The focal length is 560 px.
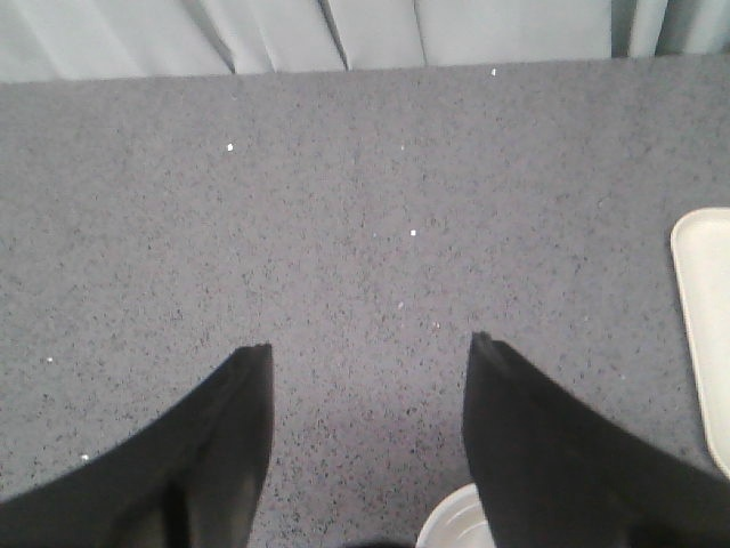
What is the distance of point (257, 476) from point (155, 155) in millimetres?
570

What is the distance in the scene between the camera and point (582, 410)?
0.087 m

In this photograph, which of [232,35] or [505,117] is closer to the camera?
[505,117]

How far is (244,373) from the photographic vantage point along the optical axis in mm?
101

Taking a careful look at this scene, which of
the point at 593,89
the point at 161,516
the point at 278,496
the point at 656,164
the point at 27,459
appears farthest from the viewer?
the point at 593,89

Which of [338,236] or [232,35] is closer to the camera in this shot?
[338,236]

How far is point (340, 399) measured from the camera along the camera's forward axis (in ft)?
1.417

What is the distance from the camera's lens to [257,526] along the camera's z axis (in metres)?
0.391

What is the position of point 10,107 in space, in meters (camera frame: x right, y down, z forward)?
(-0.447, -0.177, 0.709)

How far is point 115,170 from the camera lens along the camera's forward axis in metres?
0.613

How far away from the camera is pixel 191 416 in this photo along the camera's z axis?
0.086 meters

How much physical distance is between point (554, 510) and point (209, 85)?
0.667 m

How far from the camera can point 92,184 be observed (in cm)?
60.8

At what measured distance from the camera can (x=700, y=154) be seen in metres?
0.495

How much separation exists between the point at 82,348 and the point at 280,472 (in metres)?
0.219

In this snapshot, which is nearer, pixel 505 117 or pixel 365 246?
pixel 365 246

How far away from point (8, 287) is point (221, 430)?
566 mm

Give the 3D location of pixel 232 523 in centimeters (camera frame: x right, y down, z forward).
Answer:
(-2.2, 4.5, 9.2)

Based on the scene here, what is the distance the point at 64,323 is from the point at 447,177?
1.241 feet

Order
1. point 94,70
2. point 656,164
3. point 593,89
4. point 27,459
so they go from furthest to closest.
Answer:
point 94,70, point 593,89, point 656,164, point 27,459

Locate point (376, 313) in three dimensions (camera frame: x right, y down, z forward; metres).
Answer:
(0.009, 0.054, 0.466)

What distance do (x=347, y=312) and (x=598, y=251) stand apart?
0.698 feet

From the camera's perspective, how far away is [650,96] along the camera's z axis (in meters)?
0.542
